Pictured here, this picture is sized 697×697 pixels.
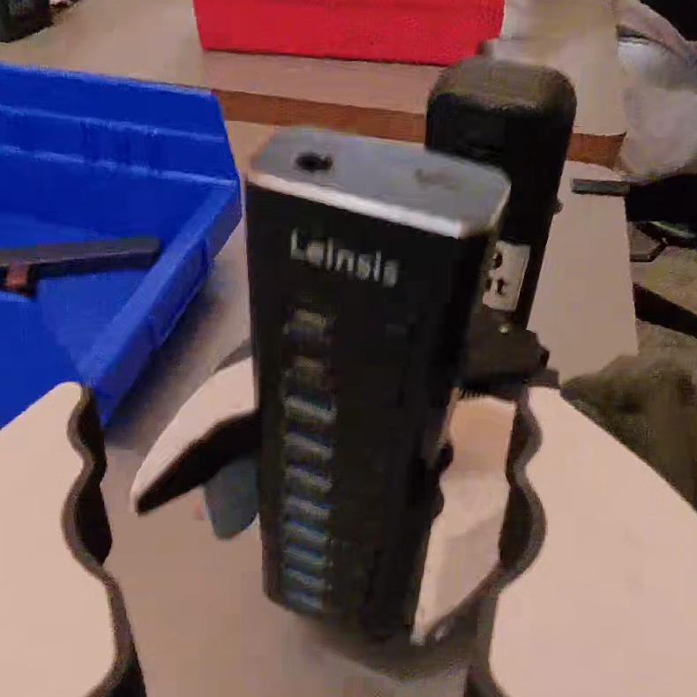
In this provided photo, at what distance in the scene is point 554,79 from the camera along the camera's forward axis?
0.766 ft

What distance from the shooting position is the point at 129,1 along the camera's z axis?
83.9 centimetres

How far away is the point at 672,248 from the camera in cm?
187.4

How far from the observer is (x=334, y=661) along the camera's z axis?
0.276m

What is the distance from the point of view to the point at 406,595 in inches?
8.43
